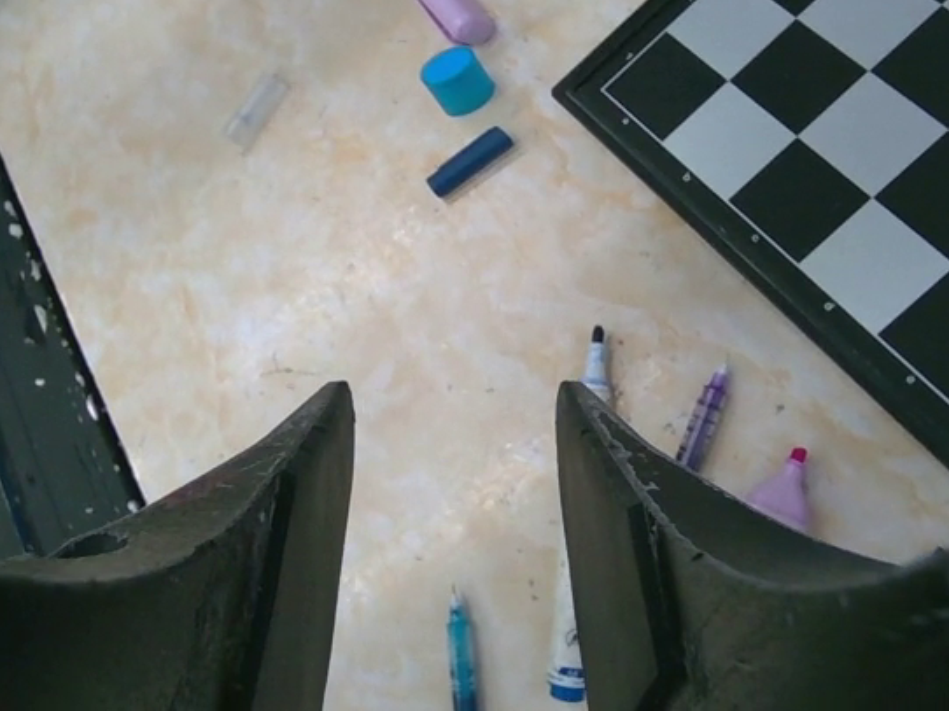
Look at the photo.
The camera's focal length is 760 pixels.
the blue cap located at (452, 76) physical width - 2.5 cm
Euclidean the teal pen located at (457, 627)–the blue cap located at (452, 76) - 22.8 cm
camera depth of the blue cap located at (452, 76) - 32.9 cm
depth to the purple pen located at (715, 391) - 28.6 cm
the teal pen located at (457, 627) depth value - 29.6 cm
